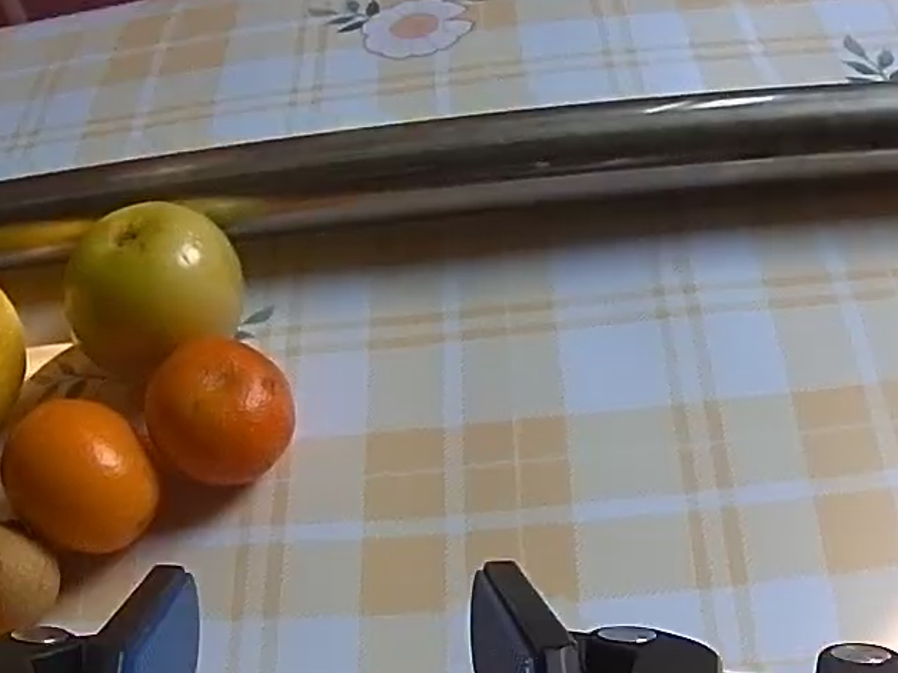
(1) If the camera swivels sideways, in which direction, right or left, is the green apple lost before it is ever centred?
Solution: Right
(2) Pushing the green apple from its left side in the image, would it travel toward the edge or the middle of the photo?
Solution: The middle
